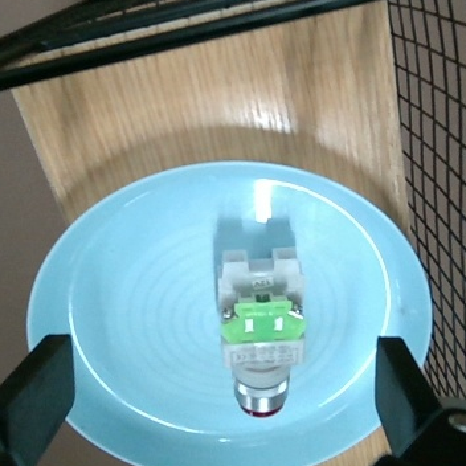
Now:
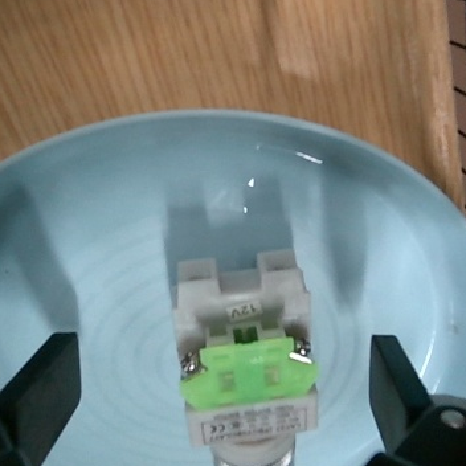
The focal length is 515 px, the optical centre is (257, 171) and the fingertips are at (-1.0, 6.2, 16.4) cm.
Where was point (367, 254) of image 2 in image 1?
[343, 255]
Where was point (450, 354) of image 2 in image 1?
[399, 326]
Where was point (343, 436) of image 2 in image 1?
[325, 385]
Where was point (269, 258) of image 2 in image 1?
[279, 252]
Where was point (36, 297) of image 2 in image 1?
[128, 269]
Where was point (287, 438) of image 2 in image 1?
[285, 370]
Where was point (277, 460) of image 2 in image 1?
[277, 384]
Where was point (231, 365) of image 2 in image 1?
[253, 315]
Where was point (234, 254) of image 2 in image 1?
[258, 249]
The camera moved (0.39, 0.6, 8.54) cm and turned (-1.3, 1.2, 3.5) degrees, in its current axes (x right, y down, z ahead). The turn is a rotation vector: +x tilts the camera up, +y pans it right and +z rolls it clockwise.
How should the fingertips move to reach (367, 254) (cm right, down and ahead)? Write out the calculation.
In image 1: (343, 255)
Lens distortion: small
Corrected for the turn = (343, 255) rotated by (1.3, -1.2, -3.5) degrees = (336, 238)
Disparity in x = 336 - 367 = -31 px
Pixels from centre = 336 - 257 = 79 px
Depth = (focal length * move right - pixels from centre * move ahead) / disparity = (515 * 0.39 - 79 * 8.54) / (-31) = (200.85 - 674.66) / (-31) = -473.81 / (-31) = 15.3 cm
Right of the camera = (x - centre x) * depth / focal length = (367 - 257) * 15.3 / 515 = 3.3 cm
Down from the camera = (y - centre y) * depth / focal length = (254 - 171) * 15.3 / 515 = 2.5 cm
Offset = (right, down, depth) - fingertips = (3.3, 2.5, 15.3) - (-1.0, 6.2, 16.4) = (4.3, -3.7, -1.1) cm
Is that point where the fingertips would close? no
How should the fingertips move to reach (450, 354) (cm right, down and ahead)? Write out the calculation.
In image 1: (399, 326)
Lens distortion: small
Corrected for the turn = (399, 326) rotated by (1.3, -1.2, -3.5) degrees = (395, 304)
Disparity in x = 395 - 450 = -55 px
Pixels from centre = 395 - 257 = 138 px
Depth = (focal length * move right - pixels from centre * move ahead) / disparity = (515 * 0.39 - 138 * 8.54) / (-55) = (200.85 - 1178.52) / (-55) = -977.67 / (-55) = 17.8 cm
Right of the camera = (x - centre x) * depth / focal length = (450 - 257) * 17.8 / 515 = 6.7 cm
Down from the camera = (y - centre y) * depth / focal length = (354 - 171) * 17.8 / 515 = 6.3 cm
Offset = (right, down, depth) - fingertips = (6.7, 6.3, 17.8) - (-1.0, 6.2, 16.4) = (7.7, 0.1, 1.4) cm
Is that point where the fingertips would close? no
